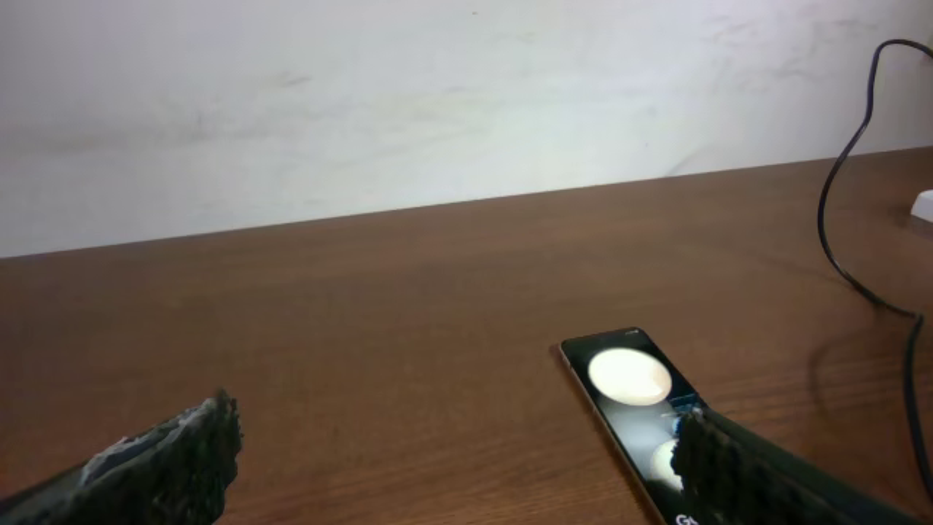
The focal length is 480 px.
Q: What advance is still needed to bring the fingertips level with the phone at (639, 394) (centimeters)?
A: About 17.7 centimeters.
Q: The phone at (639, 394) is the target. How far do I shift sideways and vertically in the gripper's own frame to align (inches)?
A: Go 4.6 inches to the right and 5.8 inches down.
